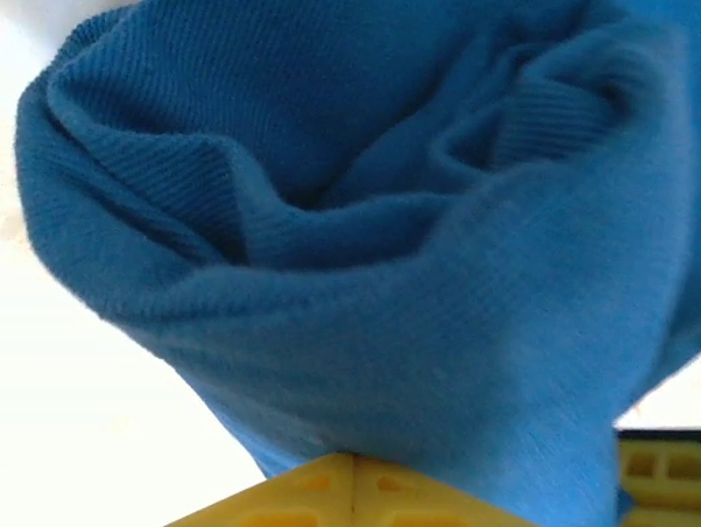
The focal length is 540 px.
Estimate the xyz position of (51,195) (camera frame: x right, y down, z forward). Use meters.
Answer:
(-0.048, -0.011, 0.087)

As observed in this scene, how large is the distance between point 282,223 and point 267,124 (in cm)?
4.3

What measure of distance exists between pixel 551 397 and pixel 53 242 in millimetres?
82

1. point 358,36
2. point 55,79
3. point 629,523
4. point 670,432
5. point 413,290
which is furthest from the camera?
point 670,432

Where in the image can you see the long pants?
(374,268)

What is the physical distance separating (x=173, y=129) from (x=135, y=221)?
0.03m

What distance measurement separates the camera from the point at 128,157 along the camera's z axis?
0.09 metres

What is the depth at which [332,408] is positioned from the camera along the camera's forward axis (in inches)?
3.00

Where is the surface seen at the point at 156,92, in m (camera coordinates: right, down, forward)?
(-0.036, -0.031, 0.099)

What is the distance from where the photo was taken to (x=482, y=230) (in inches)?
2.73

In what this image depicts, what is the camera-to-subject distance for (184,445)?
0.17 m

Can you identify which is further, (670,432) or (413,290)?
(670,432)

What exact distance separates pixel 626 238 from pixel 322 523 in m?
0.06

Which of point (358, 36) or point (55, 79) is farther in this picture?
point (358, 36)

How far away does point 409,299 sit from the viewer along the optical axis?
0.221 ft

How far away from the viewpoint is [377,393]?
0.239 ft

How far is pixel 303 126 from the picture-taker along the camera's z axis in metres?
0.12

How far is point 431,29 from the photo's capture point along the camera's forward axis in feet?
0.41
